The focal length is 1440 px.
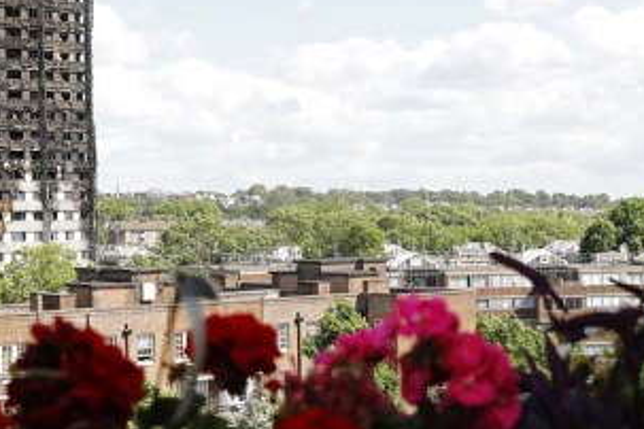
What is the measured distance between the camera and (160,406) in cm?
122

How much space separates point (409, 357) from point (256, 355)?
142mm

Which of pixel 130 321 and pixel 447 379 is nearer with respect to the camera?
pixel 447 379

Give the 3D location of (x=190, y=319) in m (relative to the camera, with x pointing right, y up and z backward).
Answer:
(-0.10, -0.08, -1.07)

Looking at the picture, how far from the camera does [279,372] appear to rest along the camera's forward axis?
138 centimetres

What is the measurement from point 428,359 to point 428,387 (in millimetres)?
27

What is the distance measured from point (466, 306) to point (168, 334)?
4268 cm

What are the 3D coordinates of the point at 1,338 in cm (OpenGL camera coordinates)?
(-963, -374, -4348)

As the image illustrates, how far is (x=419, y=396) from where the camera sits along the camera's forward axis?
4.29 feet

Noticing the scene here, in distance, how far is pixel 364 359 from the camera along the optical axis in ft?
4.31

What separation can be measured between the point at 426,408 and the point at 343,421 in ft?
0.71

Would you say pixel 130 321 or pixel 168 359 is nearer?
pixel 168 359

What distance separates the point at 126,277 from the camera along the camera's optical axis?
176 ft

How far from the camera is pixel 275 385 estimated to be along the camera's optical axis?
4.40ft

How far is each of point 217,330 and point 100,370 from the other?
20cm

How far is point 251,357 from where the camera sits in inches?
52.3

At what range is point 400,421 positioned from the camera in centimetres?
130

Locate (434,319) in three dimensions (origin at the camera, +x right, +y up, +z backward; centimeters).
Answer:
(10, -10, -130)

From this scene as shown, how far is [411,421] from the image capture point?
1.30 meters

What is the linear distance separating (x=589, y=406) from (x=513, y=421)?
0.71 ft
